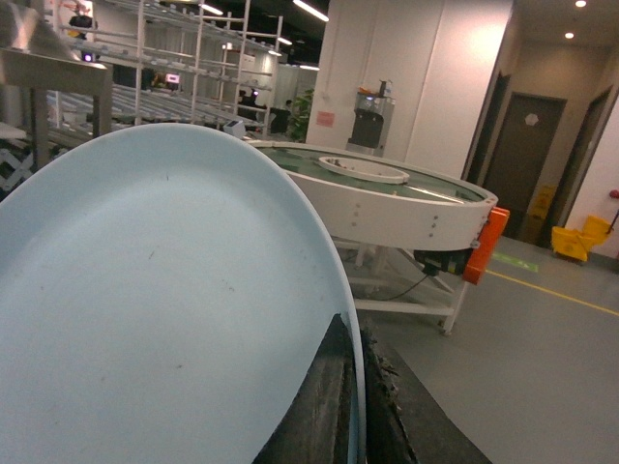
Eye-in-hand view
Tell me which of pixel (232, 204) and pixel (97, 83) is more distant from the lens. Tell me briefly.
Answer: Pixel (97, 83) is further away.
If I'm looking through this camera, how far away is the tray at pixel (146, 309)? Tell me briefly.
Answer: It's about 13 centimeters away.
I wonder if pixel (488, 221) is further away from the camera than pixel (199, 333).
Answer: yes
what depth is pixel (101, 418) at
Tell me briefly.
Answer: 12 centimeters, roughly.
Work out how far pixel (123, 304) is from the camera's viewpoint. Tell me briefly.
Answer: Roughly 14 centimeters from the viewpoint.
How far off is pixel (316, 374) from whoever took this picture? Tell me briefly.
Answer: 7 centimeters from the camera.
